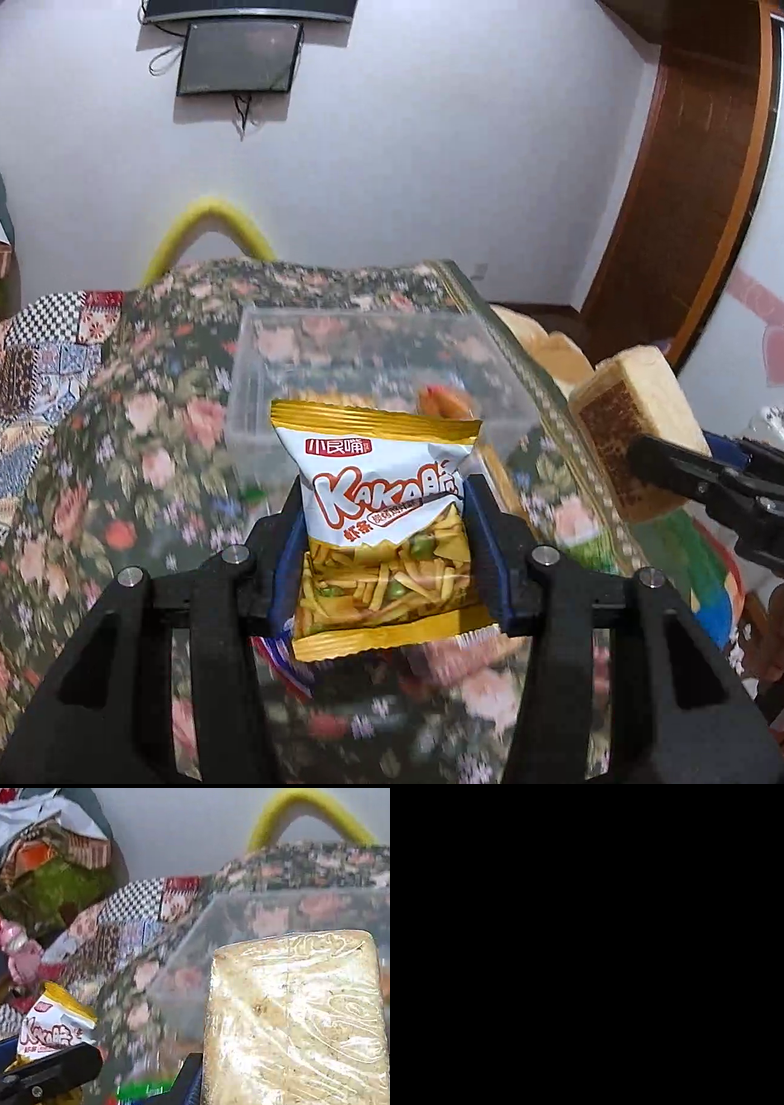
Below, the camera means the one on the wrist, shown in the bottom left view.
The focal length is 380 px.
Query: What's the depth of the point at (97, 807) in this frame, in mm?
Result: 1650
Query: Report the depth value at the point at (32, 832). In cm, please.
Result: 147.2
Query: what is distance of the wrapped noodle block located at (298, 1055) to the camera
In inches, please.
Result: 3.7
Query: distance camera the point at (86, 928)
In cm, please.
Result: 118.7
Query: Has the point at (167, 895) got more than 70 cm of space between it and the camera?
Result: Yep.
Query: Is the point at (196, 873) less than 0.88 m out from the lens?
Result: Nope.
